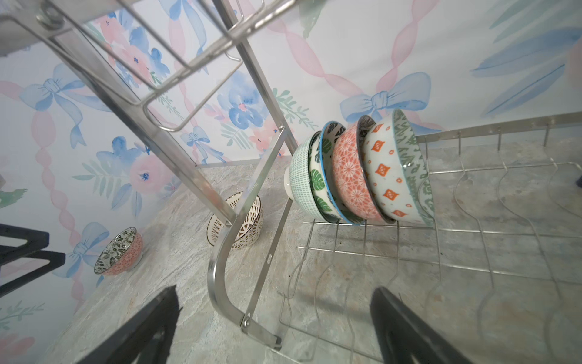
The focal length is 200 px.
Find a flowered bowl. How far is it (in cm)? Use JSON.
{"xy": [350, 177], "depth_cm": 20.0}
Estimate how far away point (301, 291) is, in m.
0.28
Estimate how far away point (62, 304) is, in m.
0.54
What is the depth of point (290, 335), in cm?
25.6
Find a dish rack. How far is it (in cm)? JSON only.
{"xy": [49, 23], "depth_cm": 10.4}
